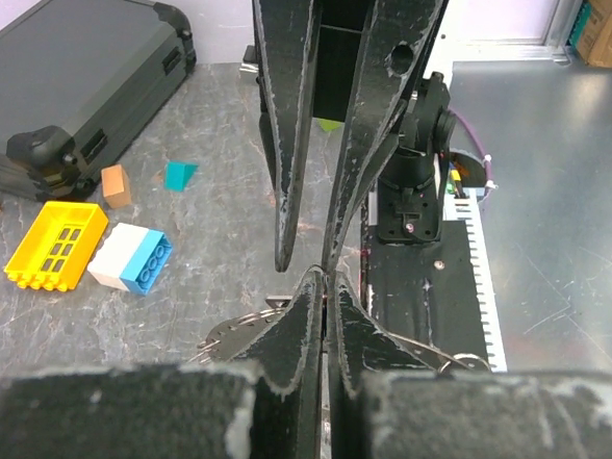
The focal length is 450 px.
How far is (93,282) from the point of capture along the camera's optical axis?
1.668 ft

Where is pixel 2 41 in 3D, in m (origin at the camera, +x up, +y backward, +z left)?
(0.249, -0.612, 0.400)

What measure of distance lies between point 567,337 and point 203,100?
57.5 cm

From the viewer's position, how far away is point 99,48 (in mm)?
613

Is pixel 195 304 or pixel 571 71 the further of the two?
pixel 571 71

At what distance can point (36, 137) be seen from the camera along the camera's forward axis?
510 millimetres

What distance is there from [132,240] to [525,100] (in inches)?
21.72

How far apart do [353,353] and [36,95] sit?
1.982ft

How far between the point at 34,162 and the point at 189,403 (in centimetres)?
56.2

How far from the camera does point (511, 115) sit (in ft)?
1.99

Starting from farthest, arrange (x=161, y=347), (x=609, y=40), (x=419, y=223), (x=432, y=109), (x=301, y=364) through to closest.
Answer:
(x=609, y=40) → (x=419, y=223) → (x=161, y=347) → (x=432, y=109) → (x=301, y=364)

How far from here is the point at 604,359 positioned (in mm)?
397

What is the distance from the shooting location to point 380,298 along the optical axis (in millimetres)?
462

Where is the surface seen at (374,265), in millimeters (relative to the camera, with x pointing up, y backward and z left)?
(-39, -486, -75)

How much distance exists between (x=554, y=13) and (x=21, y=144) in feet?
2.46

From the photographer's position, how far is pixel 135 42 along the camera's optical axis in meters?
0.62

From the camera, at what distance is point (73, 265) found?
19.78 inches

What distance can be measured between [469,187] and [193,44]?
480 mm

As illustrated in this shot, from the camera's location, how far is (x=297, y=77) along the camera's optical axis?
14.6 centimetres

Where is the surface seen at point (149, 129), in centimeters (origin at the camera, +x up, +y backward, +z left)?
(14.4, -66.0, 22.5)

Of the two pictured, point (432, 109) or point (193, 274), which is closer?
point (432, 109)

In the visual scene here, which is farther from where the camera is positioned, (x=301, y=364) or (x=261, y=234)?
(x=261, y=234)

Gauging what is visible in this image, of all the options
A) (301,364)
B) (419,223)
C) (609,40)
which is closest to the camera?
(301,364)
